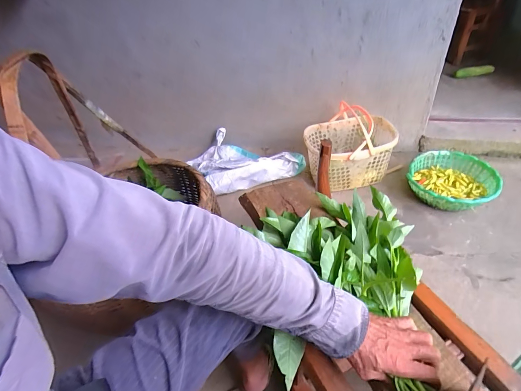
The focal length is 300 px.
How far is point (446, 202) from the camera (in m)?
1.246
